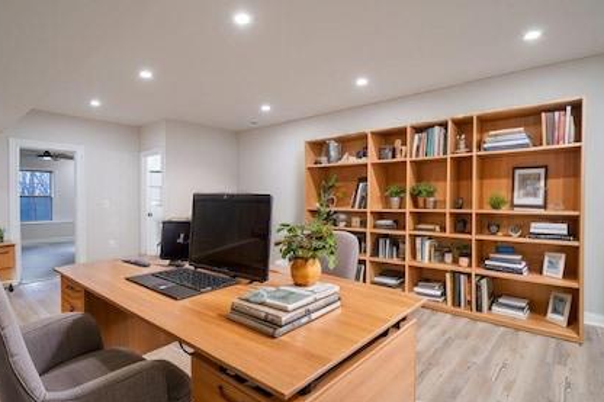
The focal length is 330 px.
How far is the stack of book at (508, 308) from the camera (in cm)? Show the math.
Opposite edges: (492, 303), (530, 311)
True span ≈ 37.7 cm
Span in pixels = √((530 − 492)² + (311 − 303)²) = 39 px
Depth = focal length × true span ÷ span in pixels = 330 × 37.7 ÷ 39 = 319.0 cm
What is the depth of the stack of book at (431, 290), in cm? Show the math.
Opposite edges: (413, 287), (445, 292)
True span ≈ 35.7 cm
Span in pixels = √((445 − 413)² + (292 − 287)²) = 32 px
Depth = focal length × true span ÷ span in pixels = 330 × 35.7 ÷ 32 = 368.2 cm
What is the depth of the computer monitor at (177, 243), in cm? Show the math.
Opposite edges: (174, 219), (174, 261)
True span ≈ 28.5 cm
Span in pixels = 261 − 219 = 42 px
Depth = focal length × true span ÷ span in pixels = 330 × 28.5 ÷ 42 = 223.9 cm
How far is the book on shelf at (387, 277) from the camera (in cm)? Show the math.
Opposite edges: (373, 276), (404, 282)
True span ≈ 37.4 cm
Span in pixels = √((404 − 373)² + (282 − 276)²) = 32 px
Depth = focal length × true span ÷ span in pixels = 330 × 37.4 ÷ 32 = 385.7 cm
